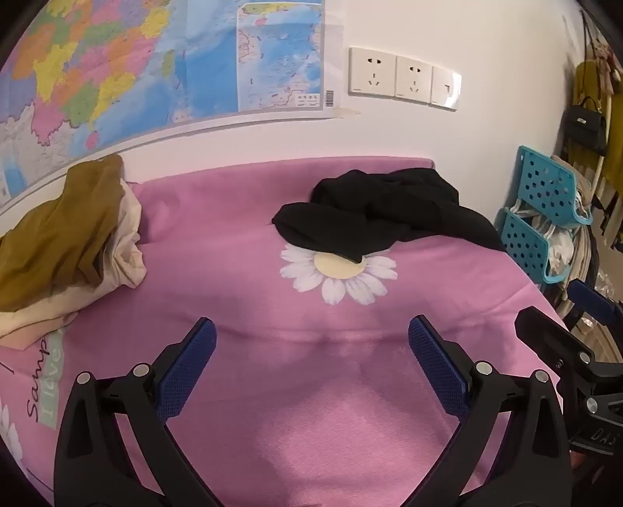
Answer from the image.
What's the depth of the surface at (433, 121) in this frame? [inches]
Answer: 15.8 inches
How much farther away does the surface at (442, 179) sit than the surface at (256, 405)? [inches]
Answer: 10.7 inches
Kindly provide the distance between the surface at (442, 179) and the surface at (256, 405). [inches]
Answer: 19.4 inches
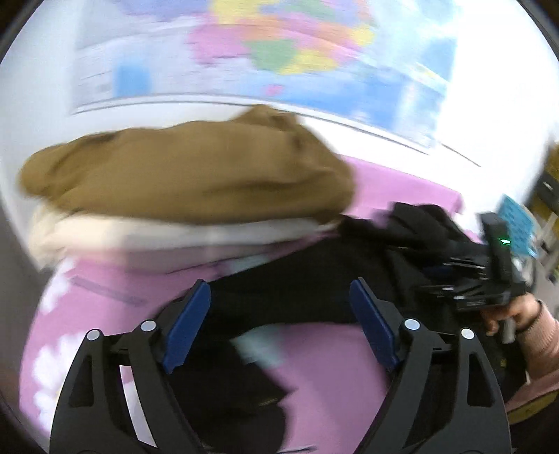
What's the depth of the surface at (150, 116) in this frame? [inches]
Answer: 13.3 inches
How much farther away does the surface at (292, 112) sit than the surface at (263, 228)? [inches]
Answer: 5.3 inches
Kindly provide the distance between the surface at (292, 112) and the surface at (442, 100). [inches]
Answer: 14.1 inches
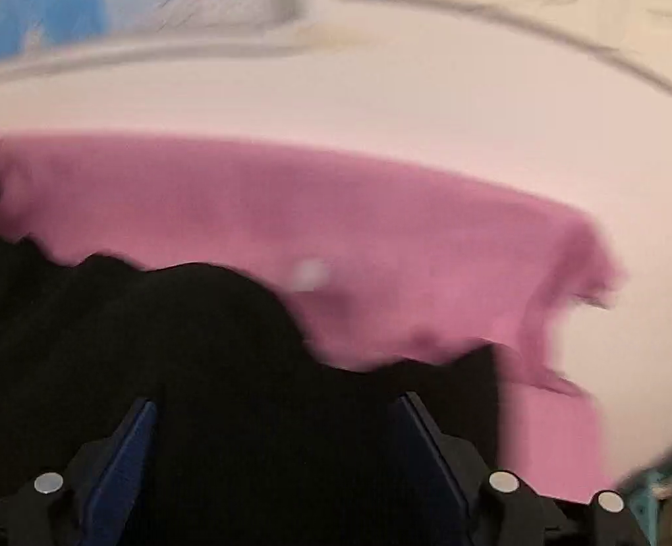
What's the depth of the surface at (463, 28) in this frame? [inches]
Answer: 8.5 inches
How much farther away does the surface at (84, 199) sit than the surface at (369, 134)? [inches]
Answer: 1.7 inches
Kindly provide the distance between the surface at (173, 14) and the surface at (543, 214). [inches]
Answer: 11.8 inches
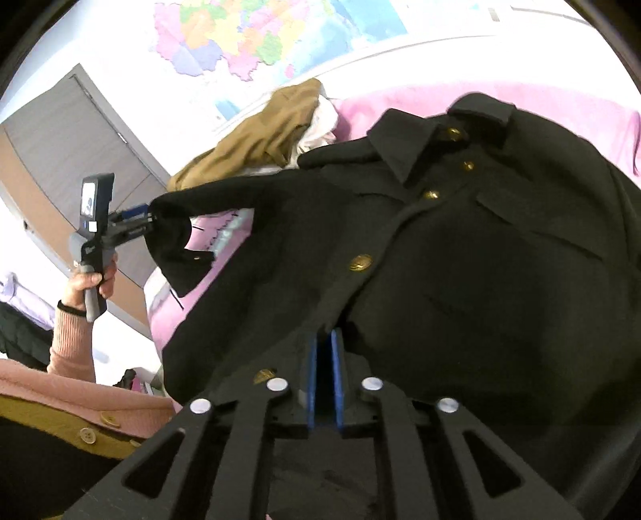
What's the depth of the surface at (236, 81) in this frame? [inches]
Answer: 17.7 inches
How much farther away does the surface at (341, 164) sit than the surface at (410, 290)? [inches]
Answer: 5.3 inches
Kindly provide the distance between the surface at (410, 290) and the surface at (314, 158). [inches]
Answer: 9.1 inches
